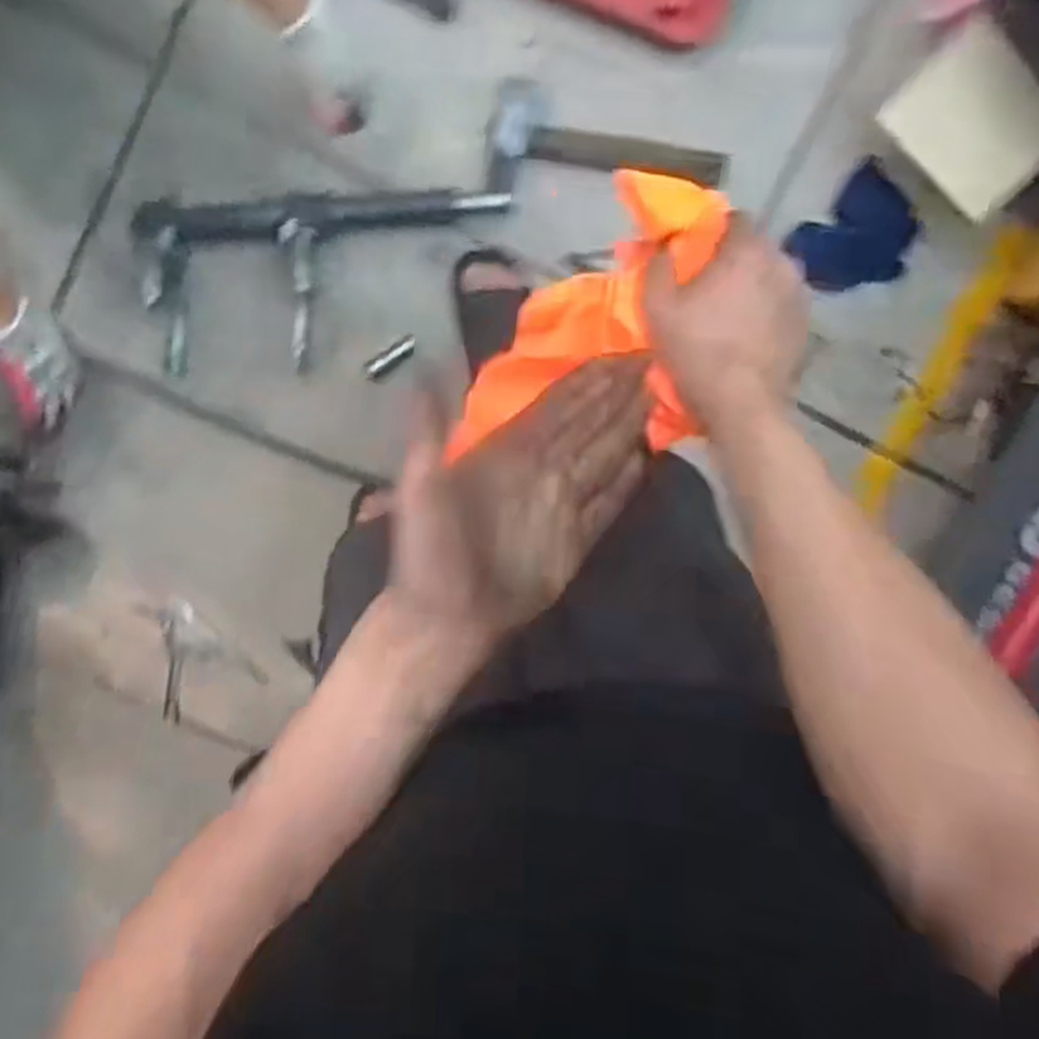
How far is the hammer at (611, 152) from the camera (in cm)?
125.9
